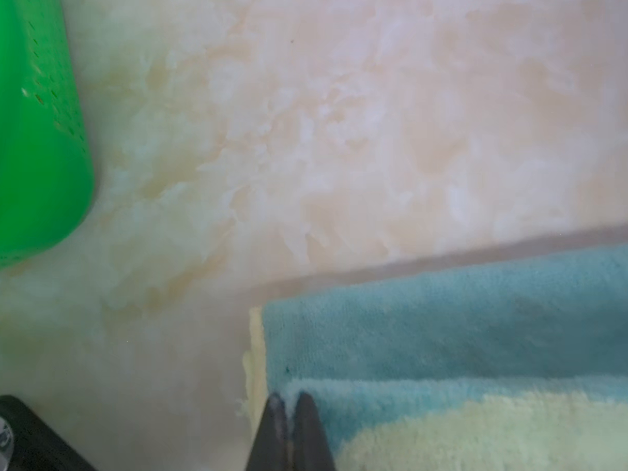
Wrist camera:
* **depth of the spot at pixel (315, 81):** 18.8 cm.
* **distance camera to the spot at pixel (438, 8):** 19.2 cm.
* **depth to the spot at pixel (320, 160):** 18.1 cm.
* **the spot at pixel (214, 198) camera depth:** 18.0 cm.
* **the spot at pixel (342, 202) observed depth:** 17.7 cm.
